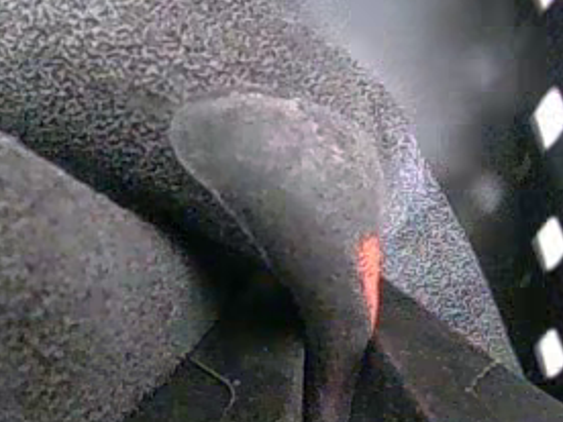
Question: Any idea how far the spot at pixel <364, 264> is from the spot at pixel <476, 412>? [centimetres] Roughly is fine. Reply in plain English.
Answer: Roughly 2 centimetres in a straight line.

Question: Any idea how far the spot at pixel <390, 329> is from the spot at pixel <196, 363>? [centimetres] Roughly is fine. Reply in plain English.
Answer: Roughly 2 centimetres in a straight line.

Question: Depth to the spot at pixel <190, 418>, please. [centimetres] Roughly is fine. Reply in plain English.
Answer: It's roughly 6 centimetres from the lens.

